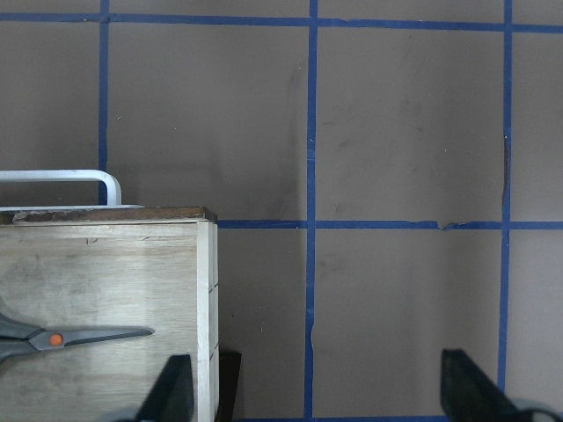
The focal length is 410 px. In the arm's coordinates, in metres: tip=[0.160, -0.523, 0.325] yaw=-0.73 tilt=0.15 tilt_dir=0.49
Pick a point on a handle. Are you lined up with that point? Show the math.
Handle: at (9, 175)
Where the gripper would land: (282, 271)
Offset right in the picture ~ -0.224 m
Offset up in the picture ~ 0.099 m
Picture right, in the arm's axes = (cos(yaw), sin(yaw)) = (cos(-0.73), sin(-0.73)) = (0.745, -0.667)
Picture up, in the arm's axes = (-sin(yaw), cos(yaw)) = (0.667, 0.745)
Move = offset right * picture right + offset up * picture up = -0.224 * (0.745, -0.667) + 0.099 * (0.667, 0.745) = (-0.101, 0.223) m
Goal = tip + move = (0.160, -0.523) + (-0.101, 0.223) = (0.059, -0.300) m
Distance to move = sqrt((-0.101)**2 + 0.223**2) = 0.245 m
Lined up (within 0.02 m)? 0.245 >= 0.02, so no
